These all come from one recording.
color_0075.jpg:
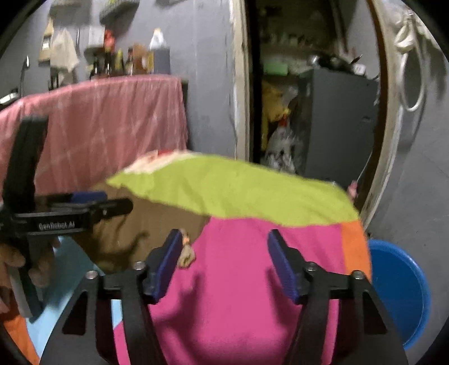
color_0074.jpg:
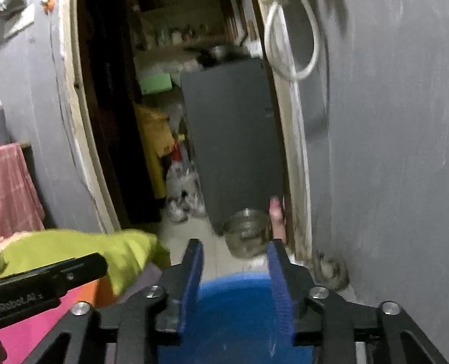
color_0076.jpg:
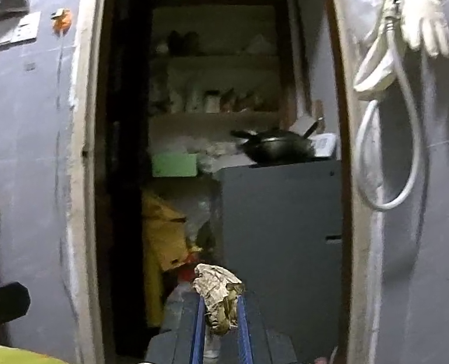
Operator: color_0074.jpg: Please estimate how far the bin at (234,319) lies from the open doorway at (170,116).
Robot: My estimate is 1.650 m.
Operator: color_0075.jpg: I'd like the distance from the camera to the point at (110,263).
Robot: Looks like 0.149 m.
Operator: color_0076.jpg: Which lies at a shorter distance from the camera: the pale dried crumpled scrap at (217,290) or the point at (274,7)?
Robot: It's the pale dried crumpled scrap at (217,290).
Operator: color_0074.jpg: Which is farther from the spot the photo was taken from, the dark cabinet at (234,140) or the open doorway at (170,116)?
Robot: The open doorway is the farther one.
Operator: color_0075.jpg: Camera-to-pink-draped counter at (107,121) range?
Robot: Maybe 0.334 m.
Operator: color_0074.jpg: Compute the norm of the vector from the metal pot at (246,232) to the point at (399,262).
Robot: Estimated: 0.683 m.
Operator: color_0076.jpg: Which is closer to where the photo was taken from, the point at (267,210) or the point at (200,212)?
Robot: The point at (267,210) sits closer.
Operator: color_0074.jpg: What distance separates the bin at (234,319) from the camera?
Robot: That's 0.389 m.
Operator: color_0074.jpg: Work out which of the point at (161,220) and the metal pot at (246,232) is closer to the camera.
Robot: The metal pot at (246,232), by the look of it.
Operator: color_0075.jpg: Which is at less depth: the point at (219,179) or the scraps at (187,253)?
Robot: Going with the scraps at (187,253).
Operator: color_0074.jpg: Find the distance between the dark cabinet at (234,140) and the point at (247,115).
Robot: 0.134 m
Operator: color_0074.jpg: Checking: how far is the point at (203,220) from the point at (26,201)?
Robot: About 1.066 m, straight-line.
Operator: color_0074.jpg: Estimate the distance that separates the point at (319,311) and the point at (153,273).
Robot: That's roughly 0.314 m.
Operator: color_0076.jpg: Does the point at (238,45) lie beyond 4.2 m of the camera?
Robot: no
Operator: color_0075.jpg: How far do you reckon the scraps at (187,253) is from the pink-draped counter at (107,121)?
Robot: About 0.380 m.
